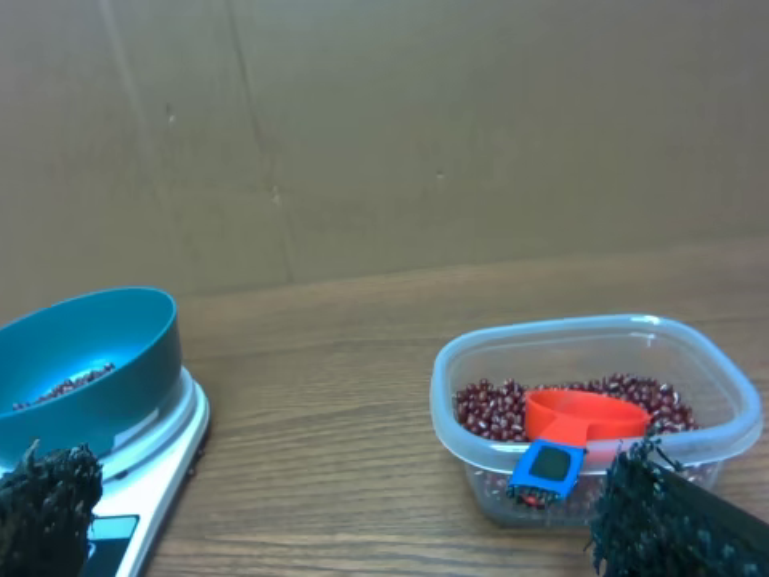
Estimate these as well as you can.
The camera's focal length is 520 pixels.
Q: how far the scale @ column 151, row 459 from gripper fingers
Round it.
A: 31 centimeters
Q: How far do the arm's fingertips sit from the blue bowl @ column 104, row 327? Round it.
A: 42 centimeters
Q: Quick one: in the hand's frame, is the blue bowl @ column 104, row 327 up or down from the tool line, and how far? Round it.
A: down 15 centimeters
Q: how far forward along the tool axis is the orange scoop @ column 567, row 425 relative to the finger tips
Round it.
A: 13 centimeters
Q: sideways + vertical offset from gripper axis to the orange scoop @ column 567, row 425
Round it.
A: right 10 centimeters / down 10 centimeters
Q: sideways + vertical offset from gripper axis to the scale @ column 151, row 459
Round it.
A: left 14 centimeters / down 19 centimeters
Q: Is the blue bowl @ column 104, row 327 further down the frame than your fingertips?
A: no
